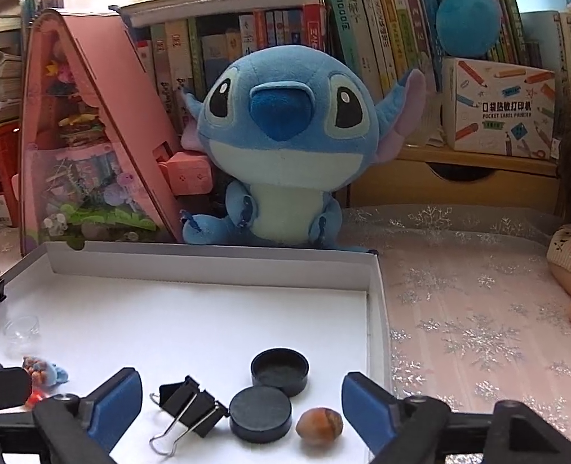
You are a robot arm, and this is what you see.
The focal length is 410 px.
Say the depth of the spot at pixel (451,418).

~3.2 in.

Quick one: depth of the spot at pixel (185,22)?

~16.1 in.

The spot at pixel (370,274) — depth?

~12.3 in.

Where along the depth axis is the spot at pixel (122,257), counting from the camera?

~13.5 in.

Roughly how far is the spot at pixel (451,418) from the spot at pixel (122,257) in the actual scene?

~12.5 in.

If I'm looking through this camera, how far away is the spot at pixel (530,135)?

~15.1 in.

